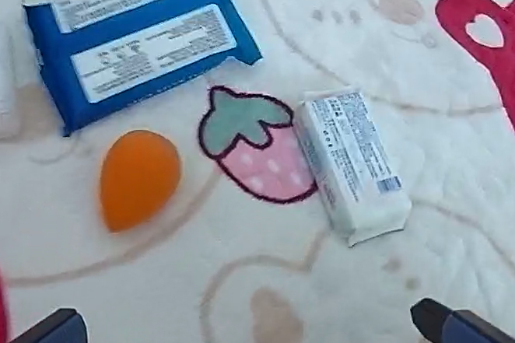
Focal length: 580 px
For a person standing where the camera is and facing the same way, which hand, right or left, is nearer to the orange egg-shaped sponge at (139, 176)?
Left.

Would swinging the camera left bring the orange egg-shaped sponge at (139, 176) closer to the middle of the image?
Yes.

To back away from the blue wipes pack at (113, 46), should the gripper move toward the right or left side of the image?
Right.

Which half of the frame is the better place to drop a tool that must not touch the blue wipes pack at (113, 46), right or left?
Right.

